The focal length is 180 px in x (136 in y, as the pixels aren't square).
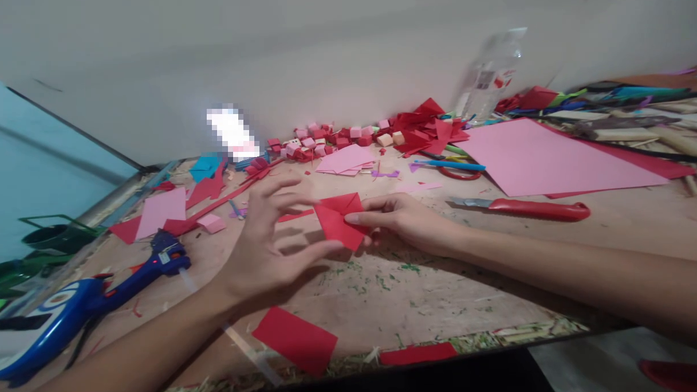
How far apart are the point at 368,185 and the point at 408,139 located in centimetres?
21.5

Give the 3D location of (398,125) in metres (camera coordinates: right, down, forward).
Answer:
(0.134, -0.251, 0.488)

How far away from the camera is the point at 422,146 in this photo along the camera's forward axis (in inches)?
16.87

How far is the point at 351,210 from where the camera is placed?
22.6 cm

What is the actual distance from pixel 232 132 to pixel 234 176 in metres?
0.179

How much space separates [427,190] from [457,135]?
0.794 feet

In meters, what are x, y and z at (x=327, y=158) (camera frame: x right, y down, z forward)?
(-0.052, -0.122, 0.444)

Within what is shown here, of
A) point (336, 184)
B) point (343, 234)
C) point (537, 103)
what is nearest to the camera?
point (343, 234)

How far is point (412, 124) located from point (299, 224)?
0.437m

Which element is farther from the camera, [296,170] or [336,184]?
[296,170]

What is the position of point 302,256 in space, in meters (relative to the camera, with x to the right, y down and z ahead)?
(-0.043, 0.075, 0.167)

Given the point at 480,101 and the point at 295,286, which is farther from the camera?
the point at 480,101

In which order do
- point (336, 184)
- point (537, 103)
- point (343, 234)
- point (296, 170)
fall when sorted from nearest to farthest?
1. point (343, 234)
2. point (336, 184)
3. point (296, 170)
4. point (537, 103)

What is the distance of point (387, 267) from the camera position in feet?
0.757

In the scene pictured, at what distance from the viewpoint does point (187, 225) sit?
0.309 meters

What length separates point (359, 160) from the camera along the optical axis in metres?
0.422

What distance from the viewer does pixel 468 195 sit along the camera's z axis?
0.309m

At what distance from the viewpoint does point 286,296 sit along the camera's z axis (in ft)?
0.703

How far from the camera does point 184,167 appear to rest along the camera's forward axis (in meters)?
0.514

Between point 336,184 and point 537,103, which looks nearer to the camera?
point 336,184

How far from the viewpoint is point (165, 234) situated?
0.937 ft

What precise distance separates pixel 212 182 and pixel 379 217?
1.422 ft

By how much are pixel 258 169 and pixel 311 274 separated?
0.349m
